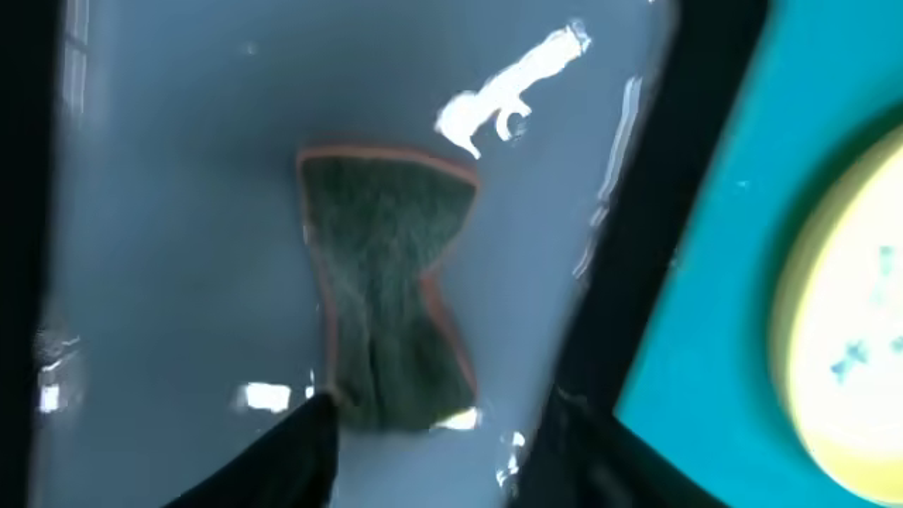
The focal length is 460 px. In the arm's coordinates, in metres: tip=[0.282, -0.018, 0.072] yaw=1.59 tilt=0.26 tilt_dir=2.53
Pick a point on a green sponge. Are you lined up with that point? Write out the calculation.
Green sponge: at (381, 305)
Going straight down, the gripper lands at: (423, 319)
Error right in the picture ≈ -0.013 m
Error up in the picture ≈ 0.006 m
Picture right, in the arm's axes = (cos(yaw), sin(yaw)) = (cos(1.59), sin(1.59)) = (-0.019, 1.000)
Picture up, in the arm's axes = (-sin(yaw), cos(yaw)) = (-1.000, -0.019)
Move = error right × picture right + error up × picture up = -0.013 × (-0.019, 1.000) + 0.006 × (-1.000, -0.019) = (-0.006, -0.013) m
New position = tip + move = (0.282, -0.018) + (-0.006, -0.013) = (0.276, -0.031) m
Distance to move = √((-0.006)² + (-0.013)²) = 0.014 m
Lined up (within 0.02 m)? 0.014 < 0.02, so yes
